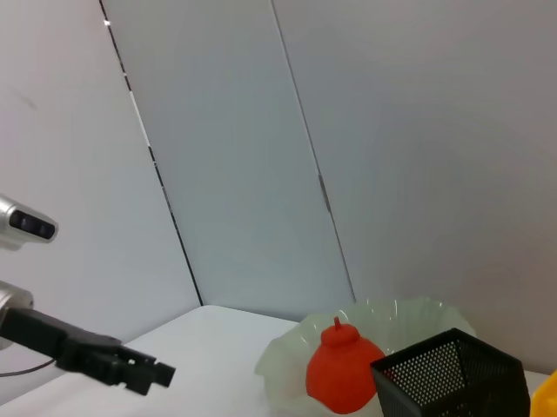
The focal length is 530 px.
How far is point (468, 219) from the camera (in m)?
0.52
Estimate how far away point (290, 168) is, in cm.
69.9
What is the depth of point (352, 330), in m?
0.52
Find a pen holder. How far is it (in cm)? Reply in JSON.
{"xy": [449, 375], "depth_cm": 37.8}
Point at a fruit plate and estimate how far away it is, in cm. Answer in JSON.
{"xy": [395, 325], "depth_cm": 60.0}
